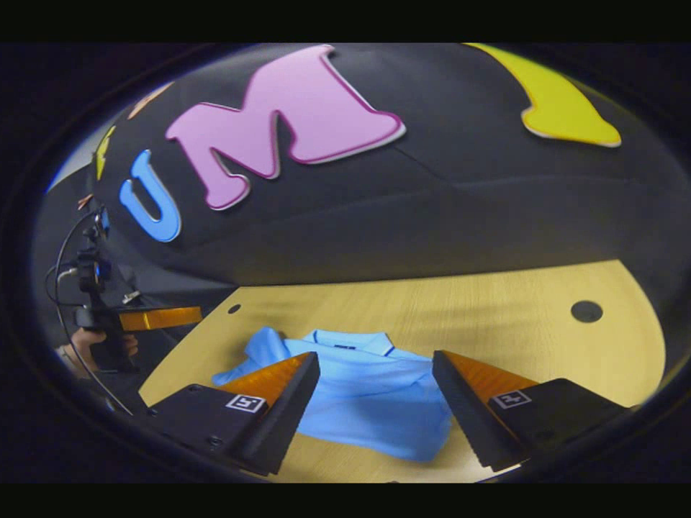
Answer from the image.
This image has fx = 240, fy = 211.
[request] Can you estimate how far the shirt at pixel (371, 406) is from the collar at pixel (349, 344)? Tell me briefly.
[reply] Looks like 15.0 centimeters.
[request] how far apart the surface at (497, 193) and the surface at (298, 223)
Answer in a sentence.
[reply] I'd say 36.3 centimeters.
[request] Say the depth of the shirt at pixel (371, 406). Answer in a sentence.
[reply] It's 25.9 centimeters away.
